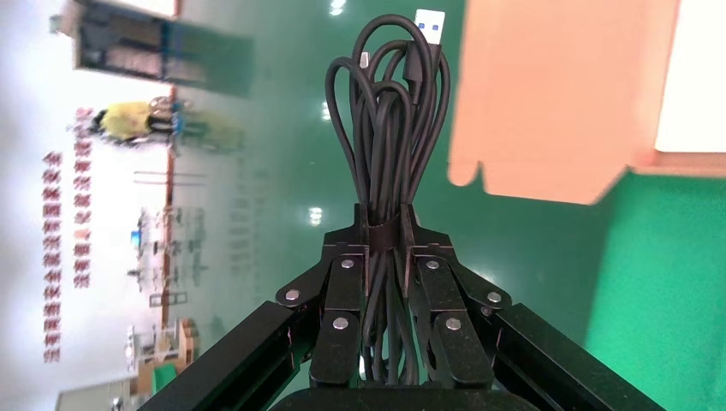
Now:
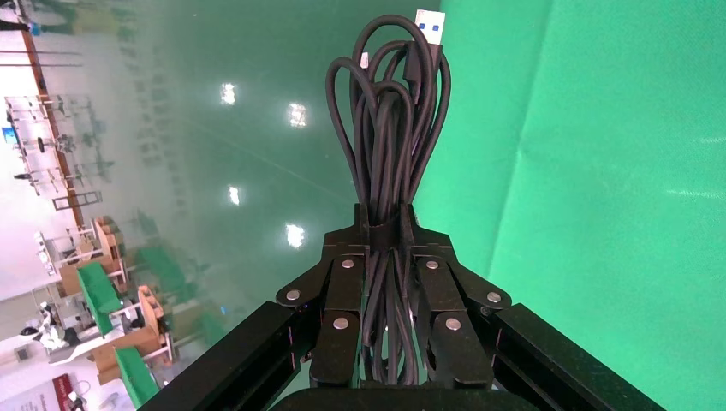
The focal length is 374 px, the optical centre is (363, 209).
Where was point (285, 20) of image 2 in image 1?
[431, 216]
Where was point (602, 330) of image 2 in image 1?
out of view
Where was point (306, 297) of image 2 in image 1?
on the gripper
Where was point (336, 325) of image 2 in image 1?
on the gripper
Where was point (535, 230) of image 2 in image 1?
out of view
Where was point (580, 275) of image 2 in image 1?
out of view
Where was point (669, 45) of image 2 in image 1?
out of view
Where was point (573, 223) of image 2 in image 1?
out of view
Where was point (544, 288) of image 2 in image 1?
out of view
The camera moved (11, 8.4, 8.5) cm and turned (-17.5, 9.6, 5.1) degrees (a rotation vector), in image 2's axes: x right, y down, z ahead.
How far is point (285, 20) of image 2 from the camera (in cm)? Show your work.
In image 1: (431, 216)
Lens distortion: small
Without the rotation = (431, 216) rotated by (17.5, -9.6, -5.1) degrees = (364, 96)
Parallax in x = 364 - 285 = 79 px
Pixels from centre = 364 - 363 = 1 px
Depth = (focal length * move right - pixels from centre * move ahead) / parallax = (374 * 11 - 1 * 8.5) / 79 = (4114 - 8.5) / 79 = 4105.5 / 79 = 52.0 cm
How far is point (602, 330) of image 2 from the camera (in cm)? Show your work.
In image 1: out of view, so can't triangulate
Depth by eye: about 35.3 cm
